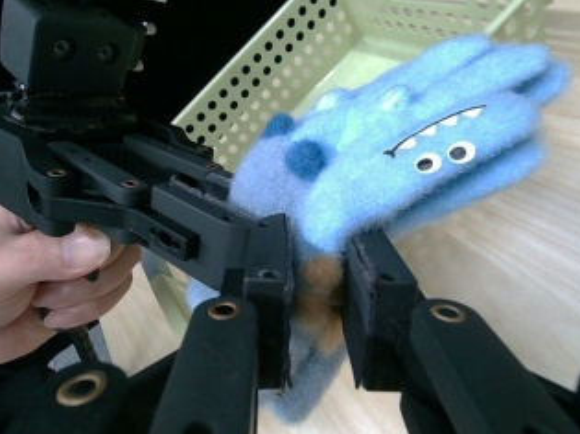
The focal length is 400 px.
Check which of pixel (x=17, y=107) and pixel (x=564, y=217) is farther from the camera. Probably pixel (x=564, y=217).
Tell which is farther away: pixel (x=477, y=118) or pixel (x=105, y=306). I think pixel (x=105, y=306).
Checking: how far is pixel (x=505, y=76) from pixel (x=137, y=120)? Roughly 5.9 inches.
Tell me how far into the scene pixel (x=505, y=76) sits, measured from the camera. About 4.1 inches.
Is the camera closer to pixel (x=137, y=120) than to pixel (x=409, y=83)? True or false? false
